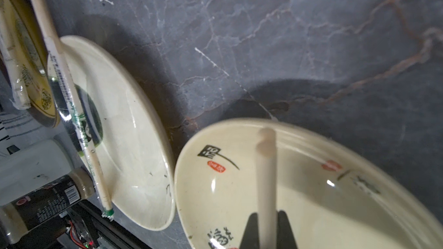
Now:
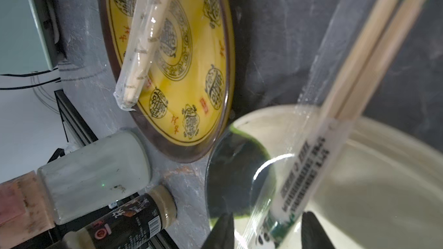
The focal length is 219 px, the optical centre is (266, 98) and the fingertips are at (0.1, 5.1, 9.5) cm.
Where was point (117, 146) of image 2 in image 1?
[38, 149]
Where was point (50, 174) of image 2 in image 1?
out of view
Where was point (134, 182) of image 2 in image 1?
[56, 171]
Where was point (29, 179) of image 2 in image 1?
out of view
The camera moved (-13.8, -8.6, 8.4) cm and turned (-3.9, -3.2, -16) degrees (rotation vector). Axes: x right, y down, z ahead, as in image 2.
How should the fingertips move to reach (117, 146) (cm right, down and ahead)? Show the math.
In image 1: (38, 149)
Lens distortion: small
With the camera's turn undone = (38, 149) rotated by (3.9, 3.2, 16) degrees = (60, 72)
Shift in y = 72 - 146 = -74 px
Pixels from centre = 72 - 98 = -26 px
Depth = (focal length * move down - pixels from centre * move ahead) / shift = (219 * (-8.6) - (-26) * 8.4) / (-74) = (-1883.4 - (-218.4)) / (-74) = -1665 / (-74) = 22.5 cm
Right of the camera: about -15.5 cm
Down from the camera: about 4.6 cm
From the fingertips = (right, down, depth) - fingertips = (-15.5, 4.6, 22.5) - (0.1, 5.1, 9.5) = (-15.6, -0.5, 13.0) cm
Between the fingers? no
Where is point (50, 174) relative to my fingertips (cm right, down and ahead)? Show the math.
In image 1: out of view, so can't triangulate
Depth: about 18.5 cm
Right of the camera: about -18.3 cm
Down from the camera: about 6.0 cm
From the fingertips = (right, down, depth) - fingertips = (-18.3, 6.0, 18.5) - (0.1, 5.1, 9.5) = (-18.4, 0.9, 9.0) cm
Between the fingers? no
